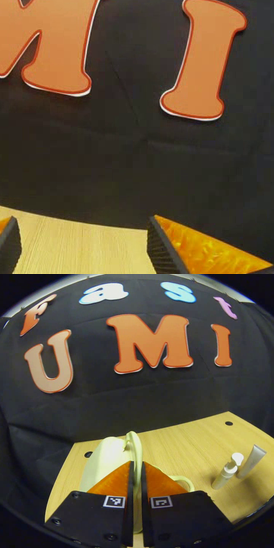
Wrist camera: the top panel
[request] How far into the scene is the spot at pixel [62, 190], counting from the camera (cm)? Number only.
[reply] 65.2
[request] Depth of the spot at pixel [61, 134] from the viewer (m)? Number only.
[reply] 0.598
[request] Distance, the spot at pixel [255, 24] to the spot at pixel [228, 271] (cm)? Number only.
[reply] 66.1
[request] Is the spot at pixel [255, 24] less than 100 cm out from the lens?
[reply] yes
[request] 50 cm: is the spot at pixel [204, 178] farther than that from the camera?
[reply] yes
